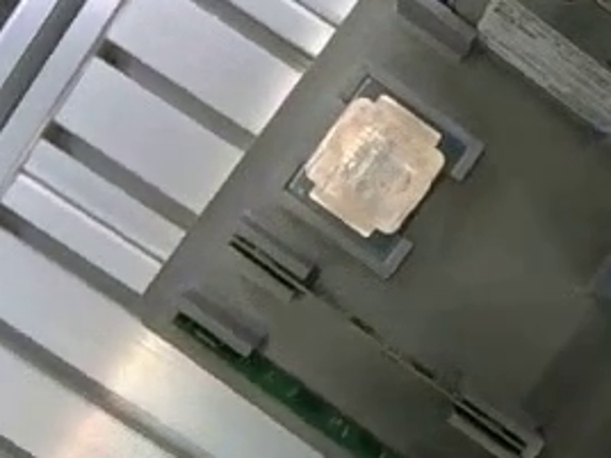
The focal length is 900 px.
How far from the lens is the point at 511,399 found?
35.5cm

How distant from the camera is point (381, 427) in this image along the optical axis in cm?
35.9

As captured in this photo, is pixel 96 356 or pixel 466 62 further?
pixel 96 356

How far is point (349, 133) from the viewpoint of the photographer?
0.344 m

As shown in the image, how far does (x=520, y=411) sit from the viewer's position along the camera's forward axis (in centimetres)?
35.4

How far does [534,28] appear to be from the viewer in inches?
10.49

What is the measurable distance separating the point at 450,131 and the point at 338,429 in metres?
0.122

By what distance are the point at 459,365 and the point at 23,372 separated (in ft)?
0.579

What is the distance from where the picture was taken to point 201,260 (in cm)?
36.5

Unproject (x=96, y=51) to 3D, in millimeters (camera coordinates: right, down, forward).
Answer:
(-84, -73, 377)

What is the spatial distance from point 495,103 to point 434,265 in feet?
0.226

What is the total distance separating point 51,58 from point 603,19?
9.37 inches

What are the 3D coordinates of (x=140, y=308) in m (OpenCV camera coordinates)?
(-0.066, 0.032, 0.374)

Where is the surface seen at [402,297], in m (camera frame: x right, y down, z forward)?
(0.039, 0.027, 0.357)

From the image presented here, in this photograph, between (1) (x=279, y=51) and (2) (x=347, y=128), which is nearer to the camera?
(2) (x=347, y=128)

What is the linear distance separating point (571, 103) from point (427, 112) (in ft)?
0.180

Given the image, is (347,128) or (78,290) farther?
(78,290)

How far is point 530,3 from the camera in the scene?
9.82 inches

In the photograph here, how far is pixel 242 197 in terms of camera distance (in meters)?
0.362

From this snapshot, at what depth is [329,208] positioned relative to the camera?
0.347m

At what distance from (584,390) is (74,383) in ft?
0.681
